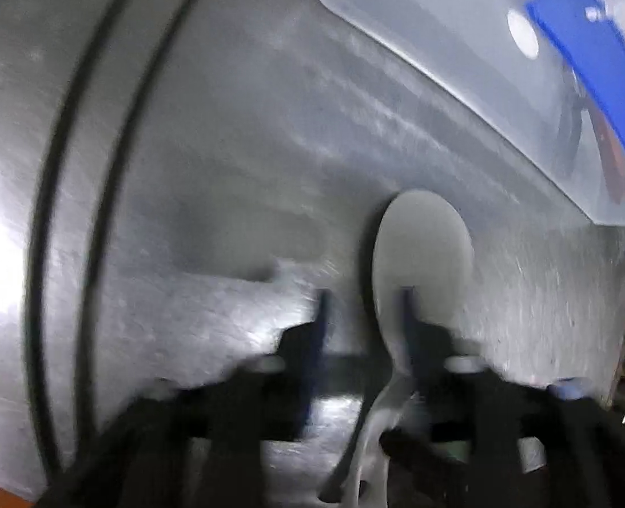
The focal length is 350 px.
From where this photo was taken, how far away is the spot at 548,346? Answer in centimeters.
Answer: approximately 27.5 centimeters
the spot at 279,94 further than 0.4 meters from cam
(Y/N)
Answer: N
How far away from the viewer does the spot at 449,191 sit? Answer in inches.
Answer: approximately 8.2 inches
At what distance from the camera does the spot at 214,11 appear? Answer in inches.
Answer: approximately 5.6 inches
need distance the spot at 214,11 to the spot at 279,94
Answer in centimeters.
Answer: approximately 5.9 centimeters
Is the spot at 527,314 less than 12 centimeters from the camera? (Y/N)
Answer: N
